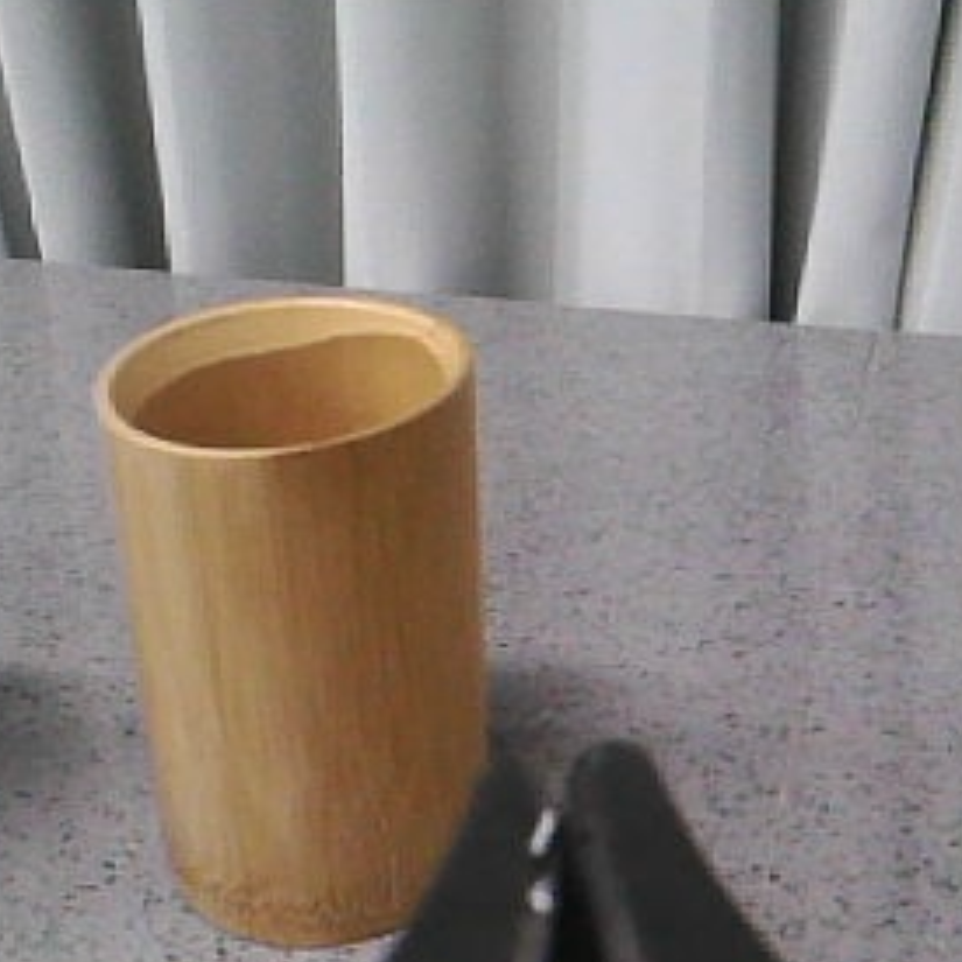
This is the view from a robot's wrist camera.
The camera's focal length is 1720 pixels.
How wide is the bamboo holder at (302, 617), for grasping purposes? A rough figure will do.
~8 cm
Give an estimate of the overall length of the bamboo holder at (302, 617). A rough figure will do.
~15 cm
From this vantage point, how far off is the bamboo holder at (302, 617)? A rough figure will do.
~35 cm
